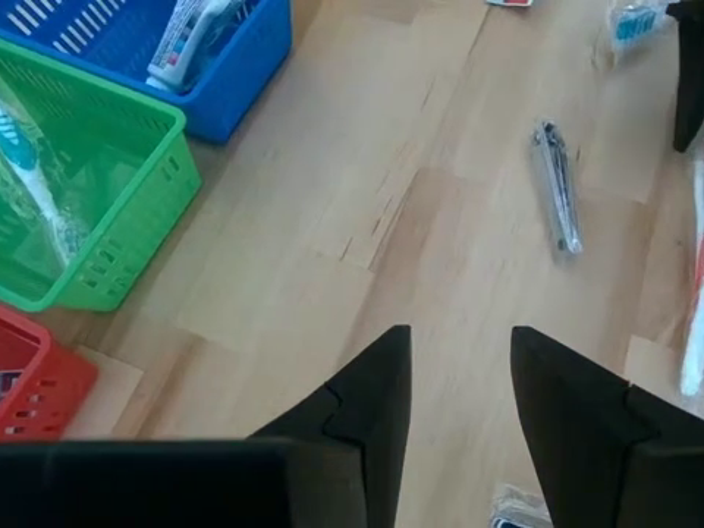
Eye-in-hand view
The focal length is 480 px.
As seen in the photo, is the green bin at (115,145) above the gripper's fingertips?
Yes.
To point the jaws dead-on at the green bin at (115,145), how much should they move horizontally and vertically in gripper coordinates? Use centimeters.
Left by 19.4 cm, up by 2.8 cm.
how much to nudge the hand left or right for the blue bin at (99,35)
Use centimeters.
Left by 23.1 cm.
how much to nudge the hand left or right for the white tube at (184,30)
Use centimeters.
Left by 15.1 cm.
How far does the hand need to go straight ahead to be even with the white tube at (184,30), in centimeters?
21.3 cm.
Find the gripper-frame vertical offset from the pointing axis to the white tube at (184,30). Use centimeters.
Up by 9.3 cm.
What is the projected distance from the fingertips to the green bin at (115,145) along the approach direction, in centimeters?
19.3 cm.
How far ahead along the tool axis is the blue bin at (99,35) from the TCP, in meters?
0.259 m.
